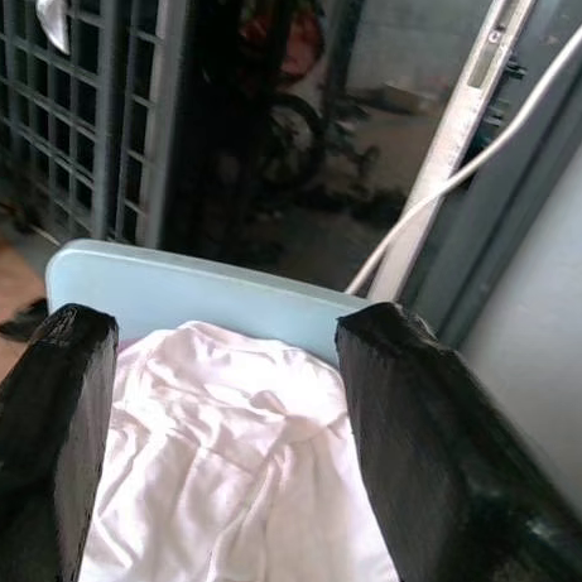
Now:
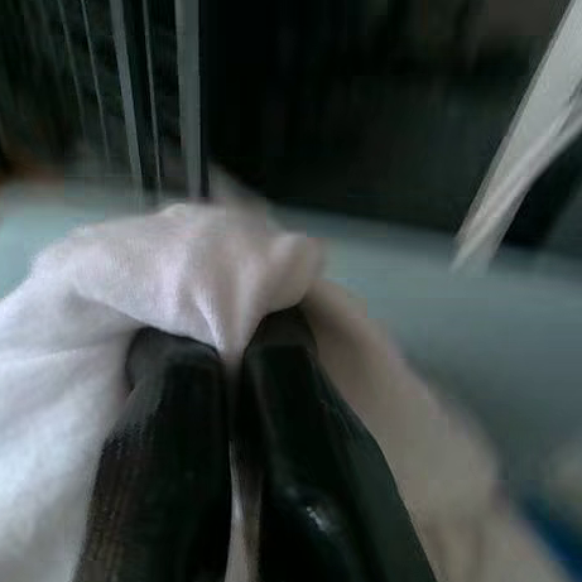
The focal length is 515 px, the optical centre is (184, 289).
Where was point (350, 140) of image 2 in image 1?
[276, 241]
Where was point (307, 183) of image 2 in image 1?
hidden
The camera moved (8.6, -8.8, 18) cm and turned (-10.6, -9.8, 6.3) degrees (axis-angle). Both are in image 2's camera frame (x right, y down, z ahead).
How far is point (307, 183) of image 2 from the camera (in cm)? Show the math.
Same point in image 1: hidden, so can't triangulate
Depth ≈ 94.6 cm
